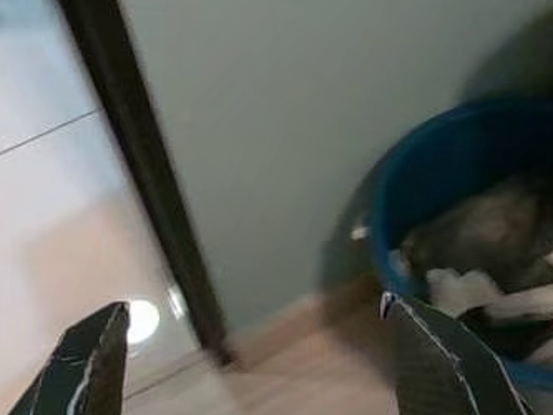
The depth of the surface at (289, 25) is 20 in.
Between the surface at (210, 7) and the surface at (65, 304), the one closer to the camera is the surface at (210, 7).
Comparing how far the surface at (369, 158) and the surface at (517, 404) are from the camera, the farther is the surface at (369, 158).
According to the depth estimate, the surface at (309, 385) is 33 in from the camera.
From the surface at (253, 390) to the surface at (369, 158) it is 13 in.
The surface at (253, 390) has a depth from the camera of 33 in.
